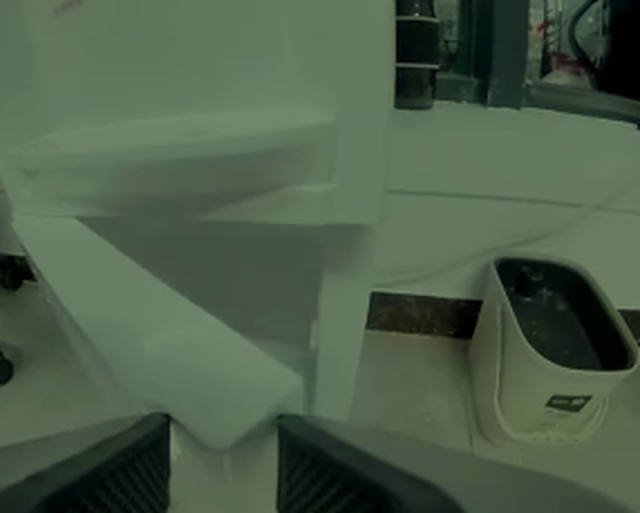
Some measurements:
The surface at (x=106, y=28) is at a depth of 0.151 m.
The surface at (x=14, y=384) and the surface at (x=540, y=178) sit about 0.969 m from each other.
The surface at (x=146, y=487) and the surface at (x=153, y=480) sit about 0.005 m from each other.
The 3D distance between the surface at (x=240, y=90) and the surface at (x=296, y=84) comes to 0.032 m.
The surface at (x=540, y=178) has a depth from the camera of 0.481 m.
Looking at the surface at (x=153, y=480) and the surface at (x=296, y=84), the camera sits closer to the surface at (x=153, y=480).
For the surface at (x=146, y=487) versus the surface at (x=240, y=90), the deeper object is the surface at (x=240, y=90).
